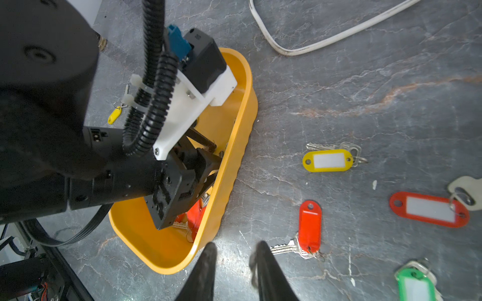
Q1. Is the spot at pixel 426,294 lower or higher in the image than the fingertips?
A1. Lower.

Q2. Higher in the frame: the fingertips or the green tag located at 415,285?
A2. The fingertips.

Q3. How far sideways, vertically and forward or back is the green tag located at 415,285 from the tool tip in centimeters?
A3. Right 14.8 cm / down 6.9 cm / forward 1.7 cm.

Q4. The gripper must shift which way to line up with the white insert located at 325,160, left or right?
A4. Right.

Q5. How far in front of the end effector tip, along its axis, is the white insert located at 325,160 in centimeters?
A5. 10.0 cm.

